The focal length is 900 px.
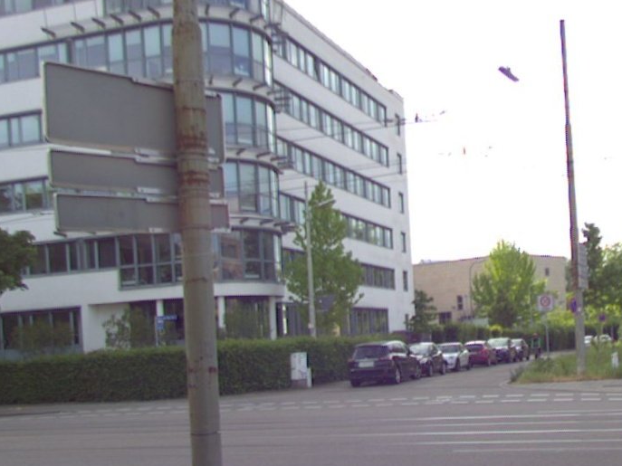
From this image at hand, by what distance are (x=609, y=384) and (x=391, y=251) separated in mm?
42843

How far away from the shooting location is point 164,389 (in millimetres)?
32295

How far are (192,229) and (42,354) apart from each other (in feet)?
113

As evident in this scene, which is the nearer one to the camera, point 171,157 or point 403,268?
point 171,157

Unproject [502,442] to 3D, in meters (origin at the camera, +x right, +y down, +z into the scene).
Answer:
(3.12, 3.32, 14.31)

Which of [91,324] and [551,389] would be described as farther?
[91,324]

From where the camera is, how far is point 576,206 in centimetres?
3044

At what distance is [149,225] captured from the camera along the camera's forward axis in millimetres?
9510

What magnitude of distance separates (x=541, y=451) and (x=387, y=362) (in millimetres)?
20527

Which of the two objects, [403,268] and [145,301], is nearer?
[145,301]

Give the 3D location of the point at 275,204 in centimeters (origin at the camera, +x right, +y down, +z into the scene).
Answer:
(-167, -132, 4520)

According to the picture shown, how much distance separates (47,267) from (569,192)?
25960 mm

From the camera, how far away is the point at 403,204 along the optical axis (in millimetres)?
74549

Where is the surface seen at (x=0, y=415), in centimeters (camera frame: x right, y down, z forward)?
(-1068, 619, 3168)

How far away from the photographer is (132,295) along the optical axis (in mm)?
42612

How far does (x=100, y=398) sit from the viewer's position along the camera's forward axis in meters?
33.2

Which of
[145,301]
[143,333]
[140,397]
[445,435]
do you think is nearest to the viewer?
[445,435]

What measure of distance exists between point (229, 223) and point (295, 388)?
2456cm

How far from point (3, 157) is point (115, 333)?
10.2 metres

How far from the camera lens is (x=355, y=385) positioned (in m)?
34.1

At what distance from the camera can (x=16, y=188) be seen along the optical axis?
45763 mm

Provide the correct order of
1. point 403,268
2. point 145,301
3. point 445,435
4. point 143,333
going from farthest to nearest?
1. point 403,268
2. point 145,301
3. point 143,333
4. point 445,435

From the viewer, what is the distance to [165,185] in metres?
9.70
